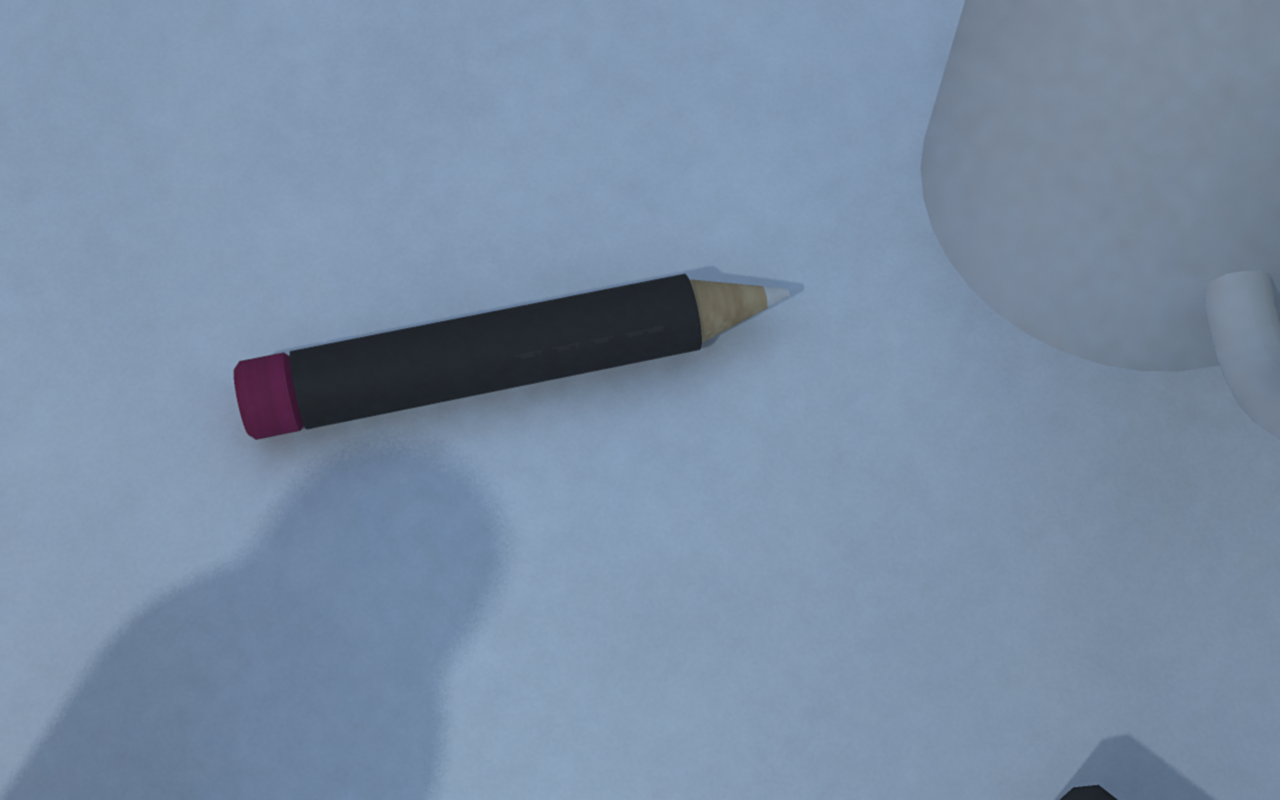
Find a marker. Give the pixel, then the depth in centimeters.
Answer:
(488, 352), 25.2 centimeters

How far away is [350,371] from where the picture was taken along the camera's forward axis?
0.818 feet

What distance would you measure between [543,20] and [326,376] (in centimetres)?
8.9

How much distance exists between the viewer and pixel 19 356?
0.264 m

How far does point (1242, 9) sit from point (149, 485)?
0.573 feet

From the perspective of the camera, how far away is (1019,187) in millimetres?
244

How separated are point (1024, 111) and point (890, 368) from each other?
5.2cm

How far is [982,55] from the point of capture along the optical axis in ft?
0.785

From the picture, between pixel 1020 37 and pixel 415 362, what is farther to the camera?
pixel 415 362

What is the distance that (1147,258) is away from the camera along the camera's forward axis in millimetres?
238

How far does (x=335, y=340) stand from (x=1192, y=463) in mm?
143

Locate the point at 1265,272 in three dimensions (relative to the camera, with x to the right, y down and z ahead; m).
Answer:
(0.094, -0.019, 0.239)

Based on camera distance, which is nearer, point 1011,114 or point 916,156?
point 1011,114

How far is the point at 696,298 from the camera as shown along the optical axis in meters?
0.257

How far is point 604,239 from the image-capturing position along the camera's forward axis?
0.906ft

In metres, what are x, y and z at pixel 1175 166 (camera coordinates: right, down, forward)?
(0.074, -0.032, 0.218)

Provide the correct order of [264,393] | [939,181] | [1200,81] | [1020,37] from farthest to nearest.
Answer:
[939,181], [264,393], [1020,37], [1200,81]

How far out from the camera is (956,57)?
0.834 ft
